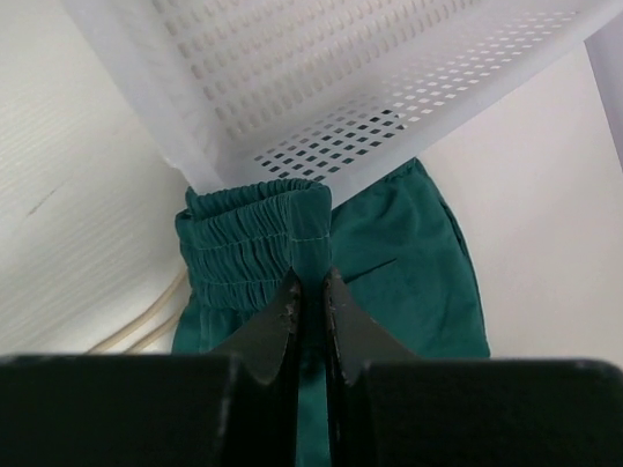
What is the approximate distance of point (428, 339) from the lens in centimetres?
40.9

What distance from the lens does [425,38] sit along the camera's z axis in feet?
1.24

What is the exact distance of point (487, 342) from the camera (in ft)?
1.48

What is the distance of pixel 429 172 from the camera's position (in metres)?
0.41

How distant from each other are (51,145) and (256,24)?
164mm

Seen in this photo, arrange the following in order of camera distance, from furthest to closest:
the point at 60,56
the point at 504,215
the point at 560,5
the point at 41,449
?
the point at 504,215 → the point at 560,5 → the point at 60,56 → the point at 41,449

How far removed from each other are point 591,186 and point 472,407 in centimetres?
55.1

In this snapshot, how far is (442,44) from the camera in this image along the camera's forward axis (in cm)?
37.3

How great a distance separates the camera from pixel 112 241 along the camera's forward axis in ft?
1.05

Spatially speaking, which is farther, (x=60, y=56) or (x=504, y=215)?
(x=504, y=215)

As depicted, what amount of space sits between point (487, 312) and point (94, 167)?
0.38 m

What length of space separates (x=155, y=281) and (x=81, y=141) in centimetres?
10.9

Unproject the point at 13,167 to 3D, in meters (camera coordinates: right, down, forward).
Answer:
(-0.192, -0.043, 0.290)

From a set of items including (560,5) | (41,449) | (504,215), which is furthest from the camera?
(504,215)

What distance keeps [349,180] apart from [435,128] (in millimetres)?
70

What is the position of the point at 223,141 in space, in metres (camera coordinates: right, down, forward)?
(-0.065, -0.068, 0.332)

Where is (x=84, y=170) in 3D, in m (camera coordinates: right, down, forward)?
(-0.153, -0.043, 0.305)

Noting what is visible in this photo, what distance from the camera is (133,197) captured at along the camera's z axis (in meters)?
0.32

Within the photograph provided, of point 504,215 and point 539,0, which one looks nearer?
point 539,0

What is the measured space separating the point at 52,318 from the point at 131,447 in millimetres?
331

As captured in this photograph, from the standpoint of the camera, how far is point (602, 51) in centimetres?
44.7

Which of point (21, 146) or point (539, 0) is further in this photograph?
point (539, 0)

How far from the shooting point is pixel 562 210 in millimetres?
480
